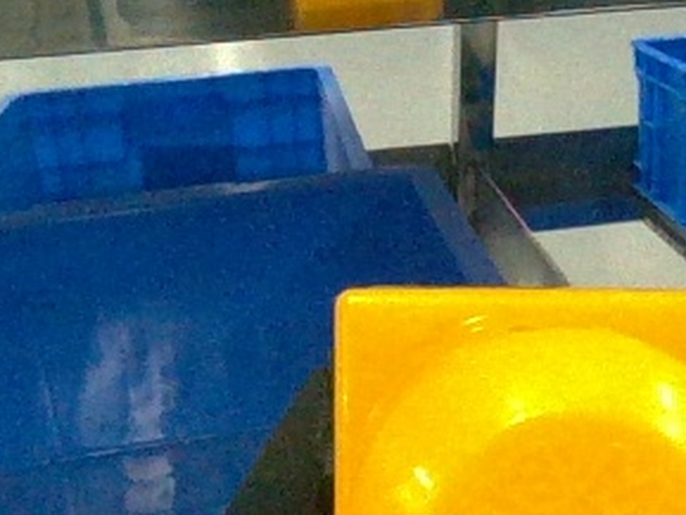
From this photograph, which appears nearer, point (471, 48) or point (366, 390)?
point (366, 390)

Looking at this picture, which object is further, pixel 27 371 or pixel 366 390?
pixel 27 371

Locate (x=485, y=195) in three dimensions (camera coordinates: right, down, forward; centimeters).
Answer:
(13.9, -6.1, 93.5)

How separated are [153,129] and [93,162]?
6.9cm

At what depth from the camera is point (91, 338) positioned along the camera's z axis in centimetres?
59.6

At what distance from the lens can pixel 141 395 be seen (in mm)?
616

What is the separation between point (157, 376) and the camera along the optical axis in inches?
24.11

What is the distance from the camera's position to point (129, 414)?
0.62 meters

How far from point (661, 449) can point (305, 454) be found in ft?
0.09

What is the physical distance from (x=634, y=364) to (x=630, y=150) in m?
1.01

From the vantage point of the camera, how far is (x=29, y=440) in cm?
61.6

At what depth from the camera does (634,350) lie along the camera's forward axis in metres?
0.07

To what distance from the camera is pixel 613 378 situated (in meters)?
0.07

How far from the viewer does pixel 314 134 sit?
0.98 meters

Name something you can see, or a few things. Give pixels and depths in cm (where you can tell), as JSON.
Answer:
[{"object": "deep blue bin", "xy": [5, 433]}, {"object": "glossy orange-yellow toy brick", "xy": [537, 513], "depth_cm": 6.3}]

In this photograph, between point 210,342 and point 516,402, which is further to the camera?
point 210,342

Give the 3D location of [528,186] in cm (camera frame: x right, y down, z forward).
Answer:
(19.9, -7.7, 102.7)

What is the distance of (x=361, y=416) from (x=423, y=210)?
1.537 feet
